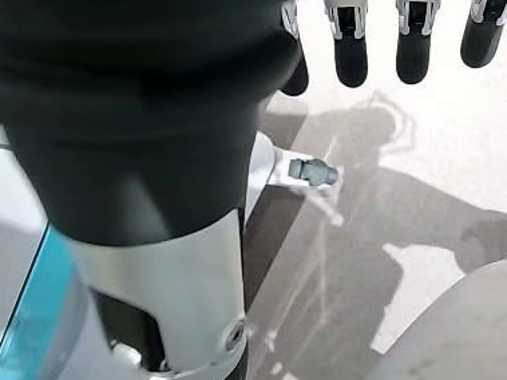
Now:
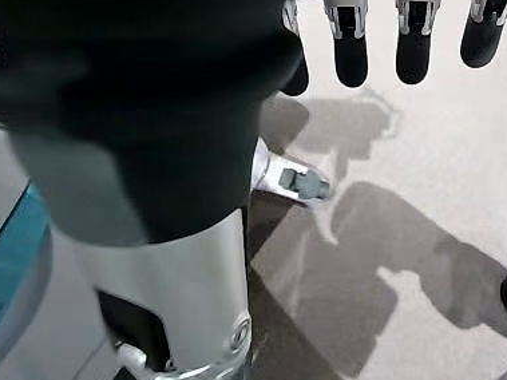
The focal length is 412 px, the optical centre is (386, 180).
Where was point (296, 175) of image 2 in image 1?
[303, 165]
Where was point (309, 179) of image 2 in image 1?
[317, 168]
